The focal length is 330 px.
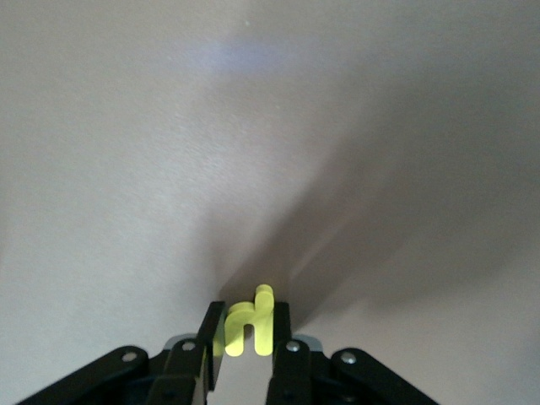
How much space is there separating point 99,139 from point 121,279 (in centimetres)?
6.9

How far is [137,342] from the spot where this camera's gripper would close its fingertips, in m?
0.061

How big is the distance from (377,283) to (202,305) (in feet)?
0.279

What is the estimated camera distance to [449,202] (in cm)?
14.0

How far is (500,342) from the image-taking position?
0.502 ft

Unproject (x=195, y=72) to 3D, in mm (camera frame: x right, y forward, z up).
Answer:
(-32, 136, 55)

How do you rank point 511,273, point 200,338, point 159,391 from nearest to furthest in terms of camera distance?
point 159,391
point 200,338
point 511,273

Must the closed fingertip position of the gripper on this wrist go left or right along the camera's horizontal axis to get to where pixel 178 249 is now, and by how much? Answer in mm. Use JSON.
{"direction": "left", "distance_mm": 34}

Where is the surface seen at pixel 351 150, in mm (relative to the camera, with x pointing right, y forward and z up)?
(34, 138, 23)

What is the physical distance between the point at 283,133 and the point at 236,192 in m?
0.033

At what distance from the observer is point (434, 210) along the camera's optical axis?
0.141 metres

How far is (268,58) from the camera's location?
133 mm

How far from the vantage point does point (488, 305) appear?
14.9cm

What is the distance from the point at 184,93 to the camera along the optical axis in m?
0.139

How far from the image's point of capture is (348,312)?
156 millimetres

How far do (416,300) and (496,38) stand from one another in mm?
114

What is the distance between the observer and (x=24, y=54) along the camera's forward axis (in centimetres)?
14.0

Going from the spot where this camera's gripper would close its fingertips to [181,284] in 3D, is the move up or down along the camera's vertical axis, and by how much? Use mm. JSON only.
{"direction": "up", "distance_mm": 20}

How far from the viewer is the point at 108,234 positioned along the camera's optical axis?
157 millimetres

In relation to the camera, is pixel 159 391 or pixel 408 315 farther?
pixel 408 315

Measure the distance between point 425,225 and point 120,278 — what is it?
0.147 metres

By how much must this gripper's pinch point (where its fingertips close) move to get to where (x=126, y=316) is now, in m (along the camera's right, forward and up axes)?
(-0.064, 0.003, 0.002)

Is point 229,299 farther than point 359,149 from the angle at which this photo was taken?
Yes

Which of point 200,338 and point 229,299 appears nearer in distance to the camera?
point 200,338

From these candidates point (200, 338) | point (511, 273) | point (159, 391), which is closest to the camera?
point (159, 391)

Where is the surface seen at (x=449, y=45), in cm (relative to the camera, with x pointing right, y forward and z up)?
(6.9, 12.6, 6.2)

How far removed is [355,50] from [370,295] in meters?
0.108
